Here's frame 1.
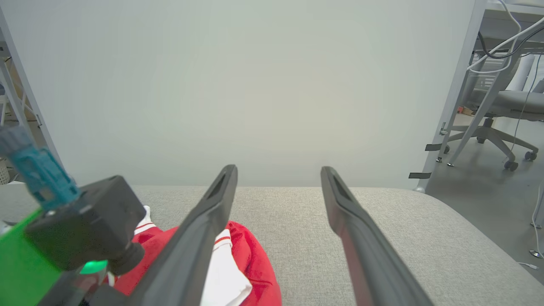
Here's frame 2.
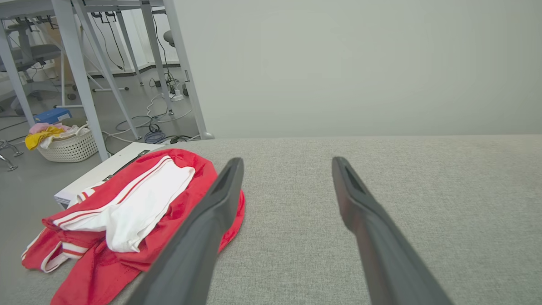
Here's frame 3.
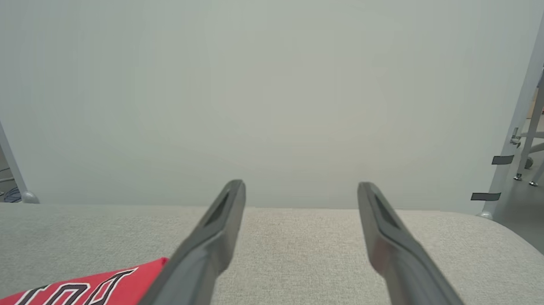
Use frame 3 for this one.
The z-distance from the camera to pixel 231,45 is fifty-six centimetres.
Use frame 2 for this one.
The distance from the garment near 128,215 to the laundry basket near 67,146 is one hundred eighteen centimetres.
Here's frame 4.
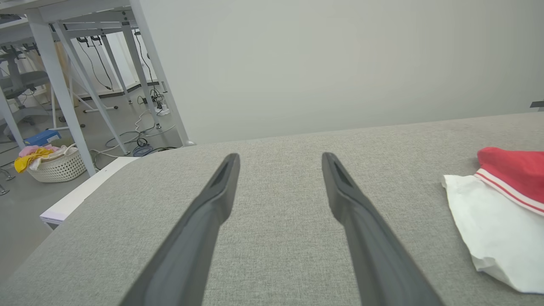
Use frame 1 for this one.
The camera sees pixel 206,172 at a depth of sixty-five centimetres.
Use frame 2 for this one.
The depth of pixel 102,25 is two hundred six centimetres.
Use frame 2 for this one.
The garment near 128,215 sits twenty-seven centimetres from the camera.
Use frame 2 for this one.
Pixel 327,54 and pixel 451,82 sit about thirty-four centimetres from each other.
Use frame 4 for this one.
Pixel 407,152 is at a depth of thirty-two centimetres.
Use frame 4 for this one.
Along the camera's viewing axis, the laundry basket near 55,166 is one hundred centimetres out.
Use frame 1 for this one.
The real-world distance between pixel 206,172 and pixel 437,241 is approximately fifty-eight centimetres.
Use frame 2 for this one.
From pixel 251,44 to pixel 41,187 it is one hundred eighteen centimetres.
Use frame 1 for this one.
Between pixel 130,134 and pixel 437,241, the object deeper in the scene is pixel 130,134.
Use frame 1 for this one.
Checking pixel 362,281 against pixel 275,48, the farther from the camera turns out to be pixel 275,48.
